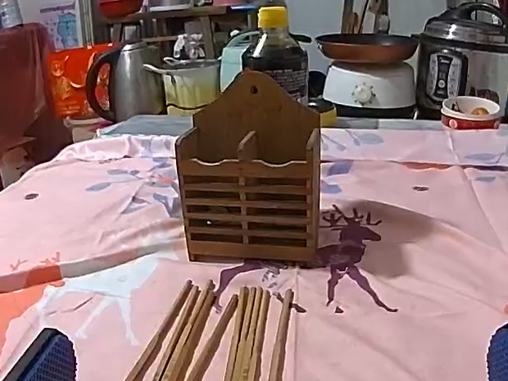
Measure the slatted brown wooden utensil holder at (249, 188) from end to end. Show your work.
Real size ≈ 20.8 cm
Edge pixels: (248, 70), (248, 261)
Size in the image = 261 - 70 = 191 px
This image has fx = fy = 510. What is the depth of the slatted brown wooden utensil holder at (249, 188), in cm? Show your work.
Depth = focal length × real size / size in the image = 510 × 20.8 / 191 = 55.5 cm
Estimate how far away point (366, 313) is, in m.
0.448
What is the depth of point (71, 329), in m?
0.434
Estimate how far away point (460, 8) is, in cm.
115.0
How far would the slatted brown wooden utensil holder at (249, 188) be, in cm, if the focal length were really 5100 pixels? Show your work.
Depth = focal length × real size / size in the image = 5100 × 20.8 / 191 = 555.4 cm
